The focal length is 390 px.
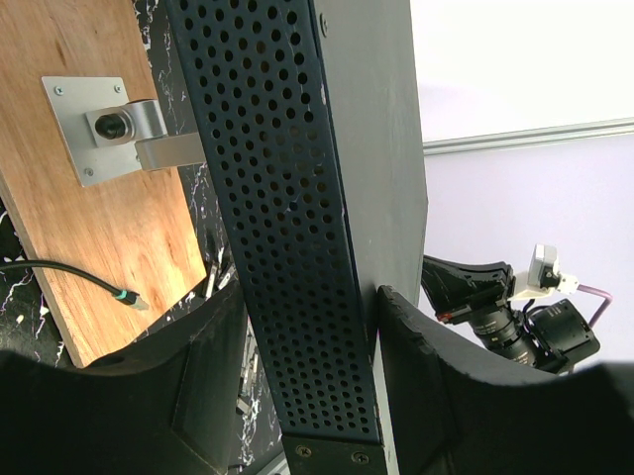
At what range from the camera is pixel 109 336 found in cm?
38.8

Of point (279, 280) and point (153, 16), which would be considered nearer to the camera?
point (279, 280)

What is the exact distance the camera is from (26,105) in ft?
1.046

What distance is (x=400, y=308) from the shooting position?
11.2cm

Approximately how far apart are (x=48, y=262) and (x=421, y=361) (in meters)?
0.355

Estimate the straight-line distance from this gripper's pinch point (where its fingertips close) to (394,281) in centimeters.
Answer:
6.2

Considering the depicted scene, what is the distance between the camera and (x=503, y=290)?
46.8 cm

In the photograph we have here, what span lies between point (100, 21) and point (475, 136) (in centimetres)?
84.4

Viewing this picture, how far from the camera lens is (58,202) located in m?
0.342

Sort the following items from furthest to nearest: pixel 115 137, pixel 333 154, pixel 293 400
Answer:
1. pixel 115 137
2. pixel 293 400
3. pixel 333 154

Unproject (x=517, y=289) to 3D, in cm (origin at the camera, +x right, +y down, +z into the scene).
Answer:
(24.6, 6.0, 47.4)

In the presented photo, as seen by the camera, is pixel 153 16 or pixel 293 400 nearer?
pixel 293 400

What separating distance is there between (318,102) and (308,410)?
11.3cm

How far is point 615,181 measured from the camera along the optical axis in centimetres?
88.6

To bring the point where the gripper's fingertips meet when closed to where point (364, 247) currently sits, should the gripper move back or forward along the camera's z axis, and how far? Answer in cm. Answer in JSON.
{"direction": "back", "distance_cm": 1.8}

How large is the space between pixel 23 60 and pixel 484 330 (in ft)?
1.846

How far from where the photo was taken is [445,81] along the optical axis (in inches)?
36.52

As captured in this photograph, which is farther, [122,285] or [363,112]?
[122,285]

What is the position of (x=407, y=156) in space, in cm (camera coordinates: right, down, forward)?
(6.9, -6.5, 29.7)

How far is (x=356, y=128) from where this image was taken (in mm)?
131

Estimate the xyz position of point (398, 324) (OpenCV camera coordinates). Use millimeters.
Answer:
(21, 22, 101)

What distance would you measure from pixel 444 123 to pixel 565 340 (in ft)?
2.121

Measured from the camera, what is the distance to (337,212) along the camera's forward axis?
112mm

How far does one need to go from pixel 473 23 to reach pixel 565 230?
52.6cm

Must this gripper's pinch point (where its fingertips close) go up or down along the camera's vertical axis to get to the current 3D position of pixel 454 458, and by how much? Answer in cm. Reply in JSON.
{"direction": "down", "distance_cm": 1.8}

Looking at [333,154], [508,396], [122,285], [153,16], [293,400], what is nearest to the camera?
[508,396]

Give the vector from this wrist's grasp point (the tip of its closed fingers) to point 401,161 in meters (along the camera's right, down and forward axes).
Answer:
(0.058, -0.073, 0.111)
